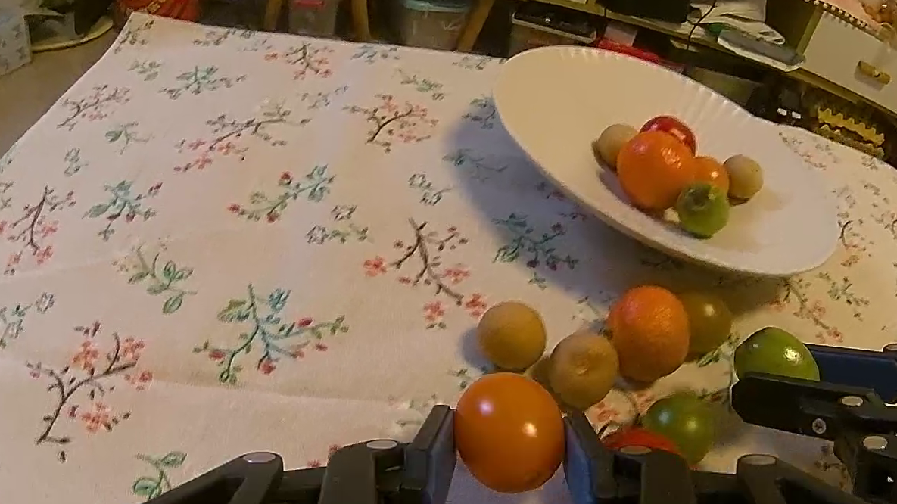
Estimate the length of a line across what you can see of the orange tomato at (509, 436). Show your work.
Actual span ≈ 3.1 cm
Edge pixels: (509, 372), (509, 493)
Apparent span = 493 − 372 = 121 px
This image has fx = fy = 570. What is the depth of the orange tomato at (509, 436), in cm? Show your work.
Depth = focal length × actual span / apparent span = 570 × 3.1 / 121 = 14.6 cm
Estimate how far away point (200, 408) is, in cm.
16.7
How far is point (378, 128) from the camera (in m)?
0.299
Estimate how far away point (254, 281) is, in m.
0.209
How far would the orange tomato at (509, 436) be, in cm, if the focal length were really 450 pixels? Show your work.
Depth = focal length × actual span / apparent span = 450 × 3.1 / 121 = 11.5 cm
